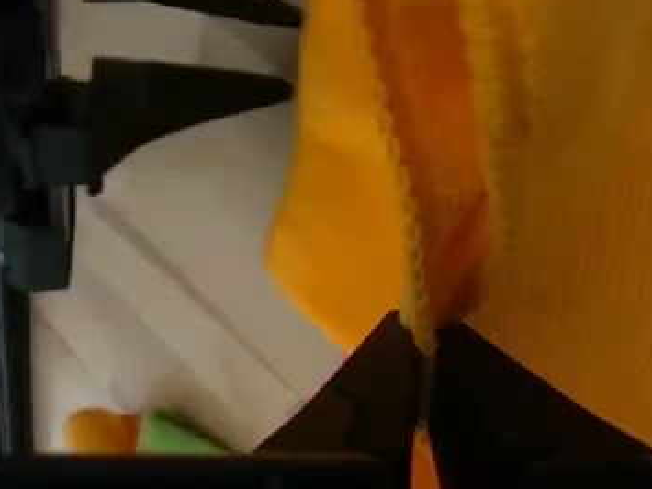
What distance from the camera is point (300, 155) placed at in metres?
0.22

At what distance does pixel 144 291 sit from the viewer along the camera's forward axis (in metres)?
0.35

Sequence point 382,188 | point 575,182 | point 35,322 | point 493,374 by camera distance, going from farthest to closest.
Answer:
1. point 35,322
2. point 382,188
3. point 575,182
4. point 493,374

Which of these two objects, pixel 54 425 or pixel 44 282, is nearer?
pixel 44 282

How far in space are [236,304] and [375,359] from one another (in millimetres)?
217

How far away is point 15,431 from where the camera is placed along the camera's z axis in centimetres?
56.3

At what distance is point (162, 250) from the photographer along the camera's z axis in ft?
1.08

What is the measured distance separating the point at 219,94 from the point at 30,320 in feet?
1.20

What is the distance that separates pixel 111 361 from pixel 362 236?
10.55 inches

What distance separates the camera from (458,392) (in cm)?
8.0

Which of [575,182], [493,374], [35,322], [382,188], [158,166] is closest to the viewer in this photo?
[493,374]

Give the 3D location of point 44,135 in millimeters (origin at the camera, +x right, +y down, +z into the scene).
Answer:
(-89, -35, 196)

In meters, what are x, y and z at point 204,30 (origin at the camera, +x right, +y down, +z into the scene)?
(-0.051, -0.091, 0.257)

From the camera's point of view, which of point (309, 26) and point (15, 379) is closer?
point (309, 26)

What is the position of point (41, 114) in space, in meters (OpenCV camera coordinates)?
(-0.090, -0.041, 0.197)

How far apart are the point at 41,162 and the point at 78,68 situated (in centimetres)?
16.0

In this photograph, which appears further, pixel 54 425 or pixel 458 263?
pixel 54 425

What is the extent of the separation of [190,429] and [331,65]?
24.7 centimetres

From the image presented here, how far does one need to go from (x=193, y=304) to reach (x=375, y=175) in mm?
156

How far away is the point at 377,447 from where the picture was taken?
0.06 m

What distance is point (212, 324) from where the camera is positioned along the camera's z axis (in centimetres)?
31.2

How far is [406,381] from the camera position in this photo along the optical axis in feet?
0.25

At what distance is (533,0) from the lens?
14.2cm
